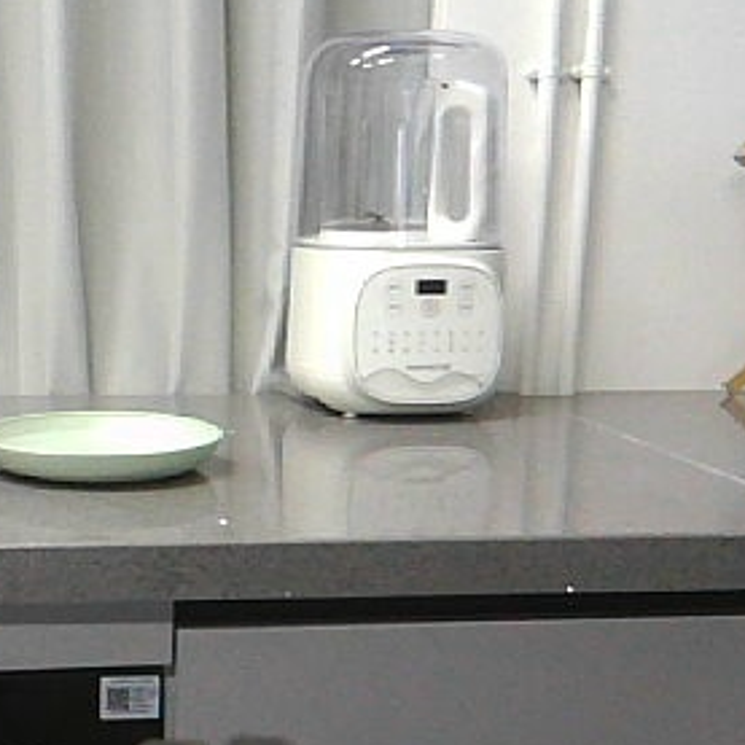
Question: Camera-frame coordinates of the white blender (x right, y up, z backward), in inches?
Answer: (6.7, 9.6, -50.5)

